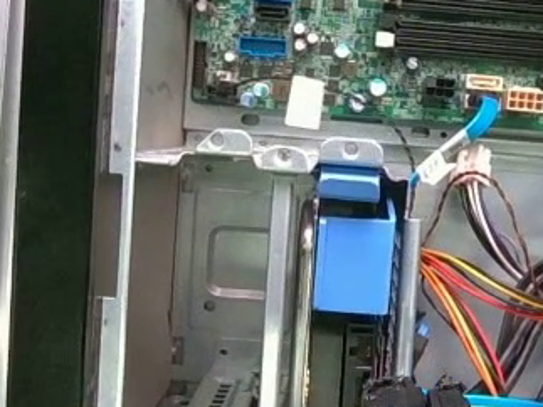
Between the disk @ (350, 261) and the grey sheet-metal drive cage @ (226, 295), the distance is 170 mm.
From the look of it, the disk @ (350, 261) is 182 mm from the camera.
The surface at (47, 49) is at a depth of 167 mm.
The nearer to the camera, of the surface at (180, 337) and the surface at (259, 401), is the surface at (259, 401).
Looking through the camera, the surface at (313, 68) is about 314 mm away.
The camera is separated from the grey sheet-metal drive cage @ (226, 295) by 344 mm.
